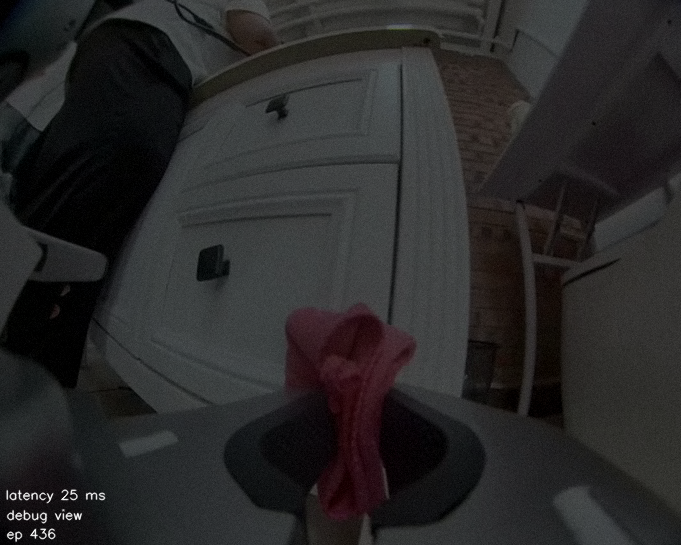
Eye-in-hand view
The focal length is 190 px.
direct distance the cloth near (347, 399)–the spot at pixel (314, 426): 2 cm
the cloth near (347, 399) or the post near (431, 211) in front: The cloth
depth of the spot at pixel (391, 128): 16 cm
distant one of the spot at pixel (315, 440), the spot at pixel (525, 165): The spot at pixel (525, 165)
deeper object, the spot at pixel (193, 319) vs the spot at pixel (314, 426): The spot at pixel (193, 319)
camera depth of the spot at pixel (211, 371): 15 cm
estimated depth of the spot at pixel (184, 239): 20 cm
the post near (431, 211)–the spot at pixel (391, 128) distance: 10 cm
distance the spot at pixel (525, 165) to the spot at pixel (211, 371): 74 cm
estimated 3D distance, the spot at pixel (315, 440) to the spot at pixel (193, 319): 17 cm
